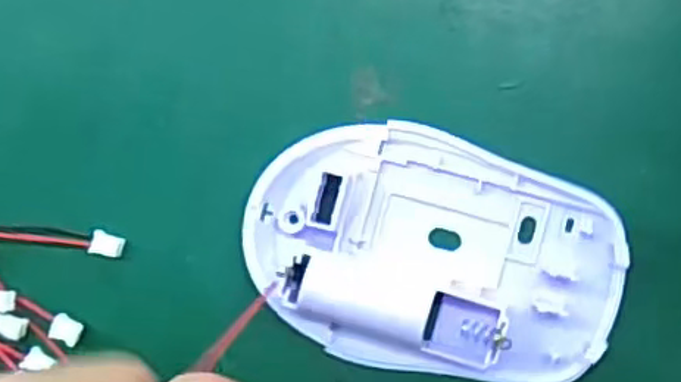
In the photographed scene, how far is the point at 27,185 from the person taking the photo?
0.237 meters

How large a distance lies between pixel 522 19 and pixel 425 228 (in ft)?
0.203

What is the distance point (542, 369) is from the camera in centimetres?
21.5

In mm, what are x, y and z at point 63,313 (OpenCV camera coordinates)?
(-69, 32, 232)

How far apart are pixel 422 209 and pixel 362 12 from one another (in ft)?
0.180

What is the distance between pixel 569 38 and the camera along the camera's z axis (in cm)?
21.6

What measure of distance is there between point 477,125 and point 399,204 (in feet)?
0.098

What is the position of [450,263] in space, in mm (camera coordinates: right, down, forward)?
(30, 19, 220)

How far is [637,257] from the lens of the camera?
0.695 ft

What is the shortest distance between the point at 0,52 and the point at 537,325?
15.7 cm

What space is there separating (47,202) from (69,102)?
1.05 inches

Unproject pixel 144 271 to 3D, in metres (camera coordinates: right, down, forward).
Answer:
(-0.049, 0.021, 0.233)

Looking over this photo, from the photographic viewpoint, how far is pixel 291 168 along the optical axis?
0.722 feet

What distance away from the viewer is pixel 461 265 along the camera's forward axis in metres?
0.219

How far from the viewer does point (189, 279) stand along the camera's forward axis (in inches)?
9.03

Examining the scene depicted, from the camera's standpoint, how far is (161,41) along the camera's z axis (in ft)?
0.759

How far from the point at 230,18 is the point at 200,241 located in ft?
0.194

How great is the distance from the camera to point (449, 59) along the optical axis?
222mm
